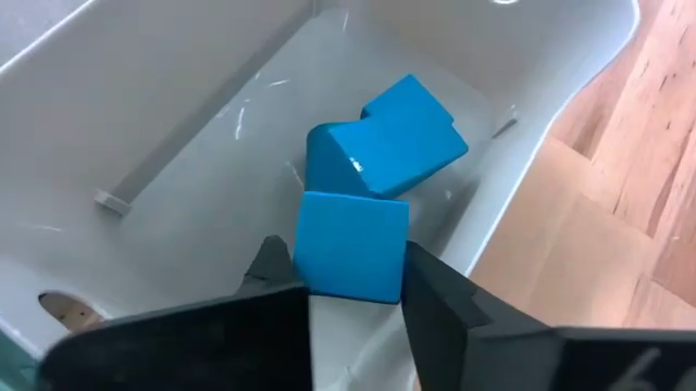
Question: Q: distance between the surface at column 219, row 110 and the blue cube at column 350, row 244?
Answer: Roughly 119 millimeters

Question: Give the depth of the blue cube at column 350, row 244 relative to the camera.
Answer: Roughly 93 millimeters

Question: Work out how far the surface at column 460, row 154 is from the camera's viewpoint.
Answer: Roughly 142 millimeters

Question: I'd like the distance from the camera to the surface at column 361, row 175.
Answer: Roughly 118 millimeters

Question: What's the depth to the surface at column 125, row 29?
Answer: Roughly 111 millimeters

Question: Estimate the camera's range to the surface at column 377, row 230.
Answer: Roughly 93 millimeters

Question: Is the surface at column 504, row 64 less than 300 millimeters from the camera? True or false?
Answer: True

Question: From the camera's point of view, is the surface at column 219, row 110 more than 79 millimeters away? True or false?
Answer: True

